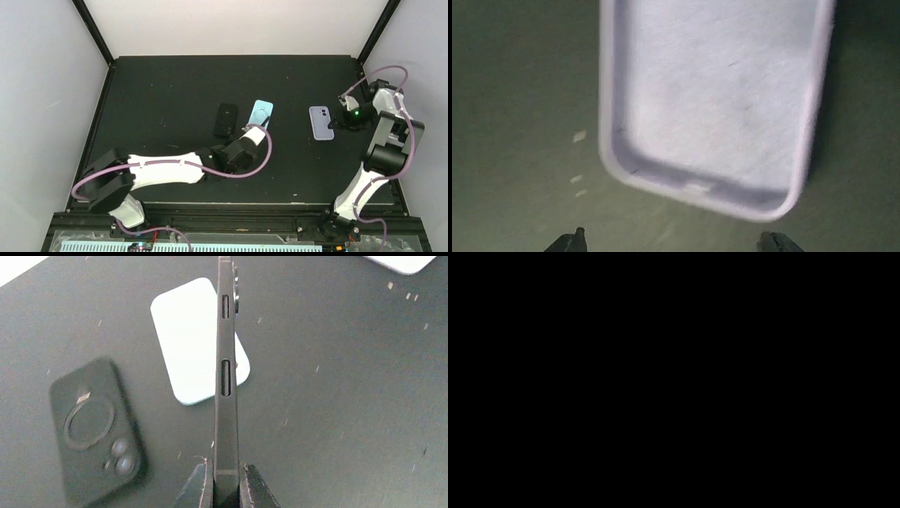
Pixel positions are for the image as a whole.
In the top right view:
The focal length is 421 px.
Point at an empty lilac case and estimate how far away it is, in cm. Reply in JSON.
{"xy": [718, 42], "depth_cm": 14.5}
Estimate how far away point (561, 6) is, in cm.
17.2
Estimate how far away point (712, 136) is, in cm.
15.4
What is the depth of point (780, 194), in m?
0.146
